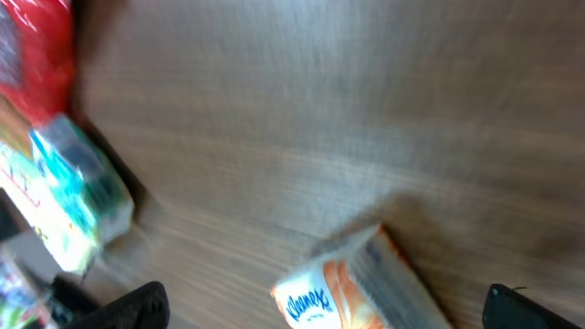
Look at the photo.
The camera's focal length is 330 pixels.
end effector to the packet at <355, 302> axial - 1 cm
